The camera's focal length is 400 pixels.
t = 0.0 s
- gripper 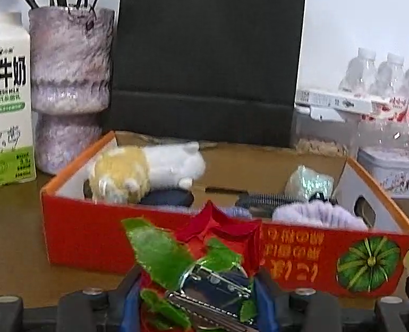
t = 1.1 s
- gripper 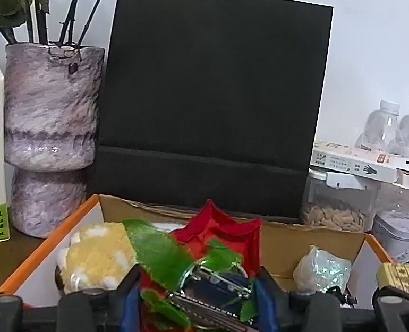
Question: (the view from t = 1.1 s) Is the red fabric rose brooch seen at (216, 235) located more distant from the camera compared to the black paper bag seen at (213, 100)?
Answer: No

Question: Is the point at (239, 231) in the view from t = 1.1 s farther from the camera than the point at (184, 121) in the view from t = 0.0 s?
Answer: No

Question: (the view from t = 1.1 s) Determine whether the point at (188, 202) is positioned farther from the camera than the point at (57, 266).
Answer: Yes

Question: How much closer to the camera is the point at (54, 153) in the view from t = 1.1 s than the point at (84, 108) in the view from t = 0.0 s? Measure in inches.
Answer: 3.4

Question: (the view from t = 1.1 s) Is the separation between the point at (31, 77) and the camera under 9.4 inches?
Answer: No

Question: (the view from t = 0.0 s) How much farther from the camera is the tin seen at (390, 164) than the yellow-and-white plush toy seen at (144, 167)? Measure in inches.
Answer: 6.5

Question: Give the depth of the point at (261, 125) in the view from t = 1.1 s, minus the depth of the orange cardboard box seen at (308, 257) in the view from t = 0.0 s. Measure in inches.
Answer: 5.5

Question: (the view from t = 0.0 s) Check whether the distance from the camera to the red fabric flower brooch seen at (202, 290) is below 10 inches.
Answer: Yes

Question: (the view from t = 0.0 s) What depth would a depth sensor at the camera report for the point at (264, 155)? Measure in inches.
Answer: 20.8

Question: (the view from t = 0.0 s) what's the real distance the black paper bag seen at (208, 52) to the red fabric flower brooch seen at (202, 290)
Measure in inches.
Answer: 17.6

